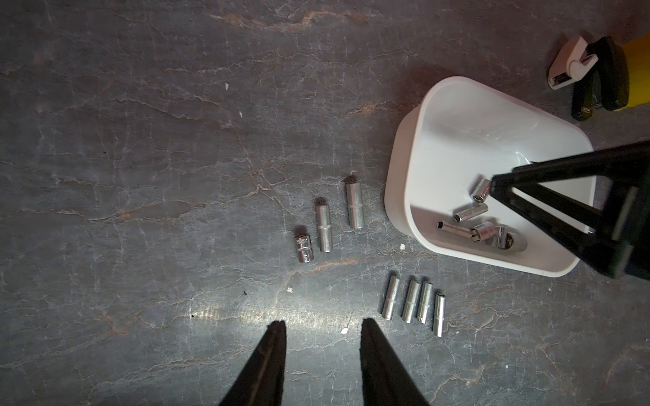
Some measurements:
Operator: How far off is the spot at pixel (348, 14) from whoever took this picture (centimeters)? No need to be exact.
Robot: Approximately 26 centimeters.
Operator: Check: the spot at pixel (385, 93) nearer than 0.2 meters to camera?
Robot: No.
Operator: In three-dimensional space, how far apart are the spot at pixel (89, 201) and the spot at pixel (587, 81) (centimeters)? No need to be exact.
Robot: Looks like 64 centimeters.
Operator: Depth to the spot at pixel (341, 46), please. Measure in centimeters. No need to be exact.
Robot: Looks like 26 centimeters.
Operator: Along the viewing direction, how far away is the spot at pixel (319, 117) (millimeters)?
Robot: The depth is 257 millimeters.
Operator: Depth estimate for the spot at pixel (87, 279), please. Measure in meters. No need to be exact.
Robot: Roughly 0.21 meters.
